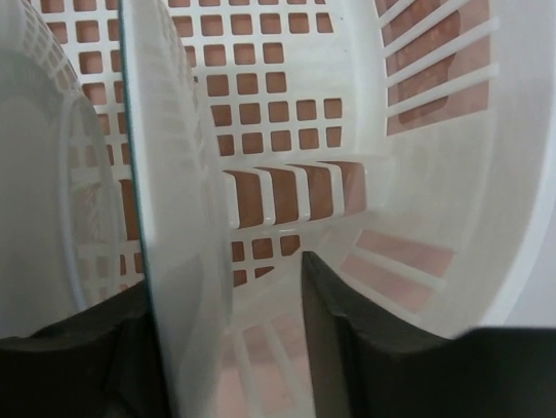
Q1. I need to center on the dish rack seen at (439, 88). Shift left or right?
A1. Right.

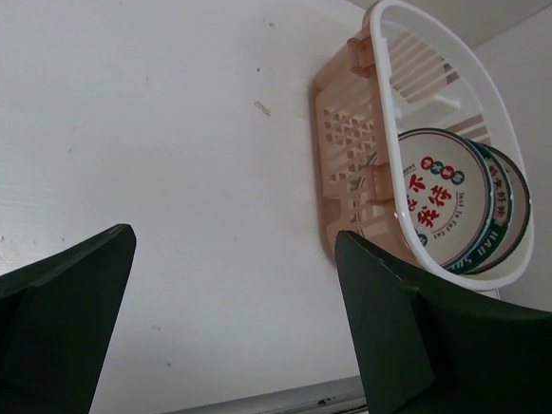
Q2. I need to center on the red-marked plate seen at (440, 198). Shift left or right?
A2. Right.

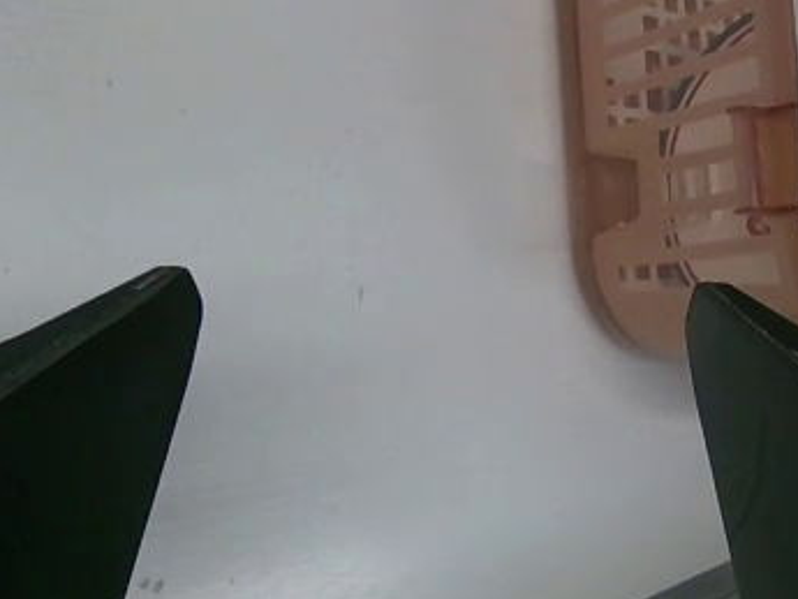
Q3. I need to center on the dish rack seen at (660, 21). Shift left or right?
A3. Right.

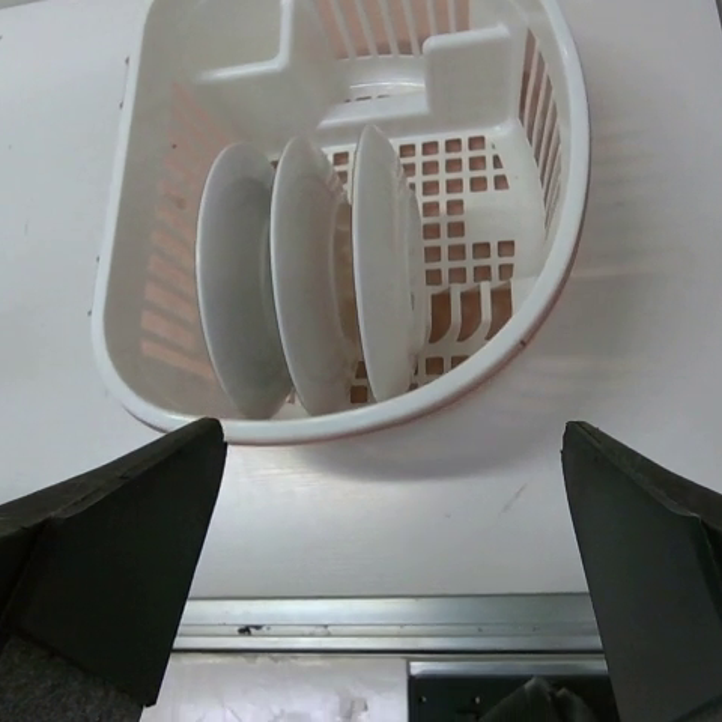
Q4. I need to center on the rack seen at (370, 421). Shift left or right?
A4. Left.

